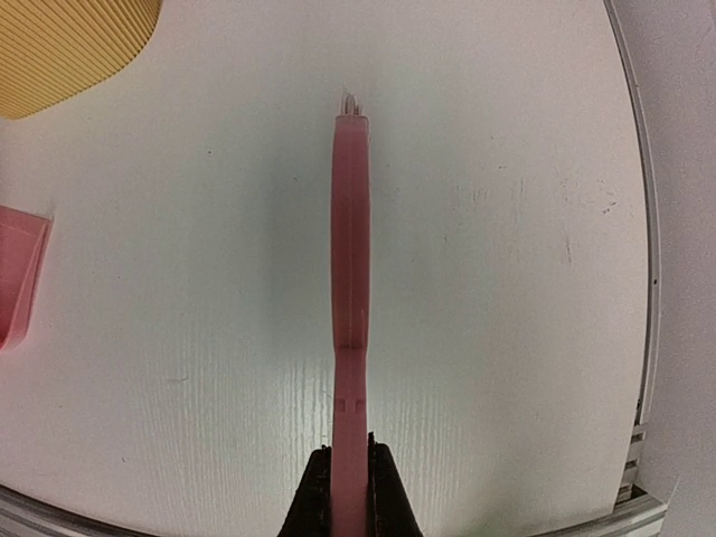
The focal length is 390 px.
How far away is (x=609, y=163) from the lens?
26.8 cm

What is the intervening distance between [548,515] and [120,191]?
440mm

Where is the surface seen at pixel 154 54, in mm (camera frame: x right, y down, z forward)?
(-161, -178, 256)

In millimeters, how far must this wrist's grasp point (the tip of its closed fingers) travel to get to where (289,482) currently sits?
193

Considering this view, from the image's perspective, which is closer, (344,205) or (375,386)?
(344,205)

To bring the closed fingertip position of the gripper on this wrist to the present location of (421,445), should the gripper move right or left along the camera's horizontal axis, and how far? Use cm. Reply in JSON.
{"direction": "right", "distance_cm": 5.2}

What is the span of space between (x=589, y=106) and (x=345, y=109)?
0.696 ft

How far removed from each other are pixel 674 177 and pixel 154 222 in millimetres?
440

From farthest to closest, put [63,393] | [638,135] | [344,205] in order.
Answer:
1. [638,135]
2. [63,393]
3. [344,205]

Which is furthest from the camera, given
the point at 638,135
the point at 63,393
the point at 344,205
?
the point at 638,135

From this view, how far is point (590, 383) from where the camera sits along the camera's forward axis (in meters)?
0.261

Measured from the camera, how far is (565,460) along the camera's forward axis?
0.847 feet

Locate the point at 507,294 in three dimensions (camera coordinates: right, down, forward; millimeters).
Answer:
(113, 18, 260)

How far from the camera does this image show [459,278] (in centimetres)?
25.9

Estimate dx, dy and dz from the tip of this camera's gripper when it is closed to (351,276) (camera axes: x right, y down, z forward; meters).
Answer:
(0.001, -0.050, 0.007)

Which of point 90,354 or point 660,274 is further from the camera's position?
point 660,274

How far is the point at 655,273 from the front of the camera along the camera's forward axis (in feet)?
0.911

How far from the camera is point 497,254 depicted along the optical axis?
26.1cm

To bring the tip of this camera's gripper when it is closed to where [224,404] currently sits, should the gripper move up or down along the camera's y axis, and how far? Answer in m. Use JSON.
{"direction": "down", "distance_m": 0.043}

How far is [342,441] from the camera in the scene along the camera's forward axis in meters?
0.081

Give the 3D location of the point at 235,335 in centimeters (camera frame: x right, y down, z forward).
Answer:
(-7.8, 4.5, 25.2)

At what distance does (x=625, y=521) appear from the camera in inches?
9.76

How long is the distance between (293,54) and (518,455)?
35.5cm

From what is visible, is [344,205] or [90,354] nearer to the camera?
[344,205]

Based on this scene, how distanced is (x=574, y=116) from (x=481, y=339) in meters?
0.201

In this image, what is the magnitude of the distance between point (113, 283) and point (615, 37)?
510 mm

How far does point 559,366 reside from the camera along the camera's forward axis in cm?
26.0
